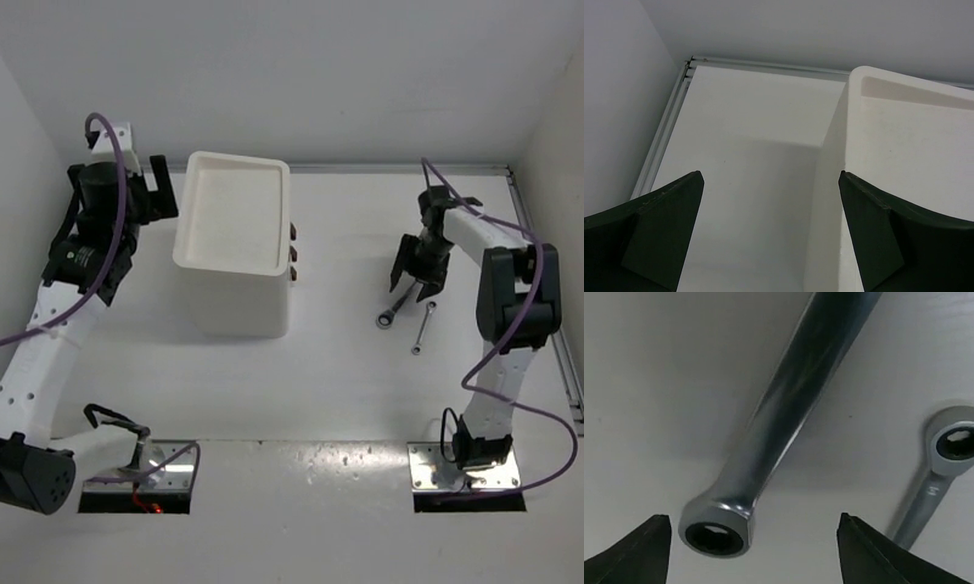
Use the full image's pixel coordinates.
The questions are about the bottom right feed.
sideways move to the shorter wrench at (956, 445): right: 7 cm
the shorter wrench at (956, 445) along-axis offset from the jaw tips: 2 cm
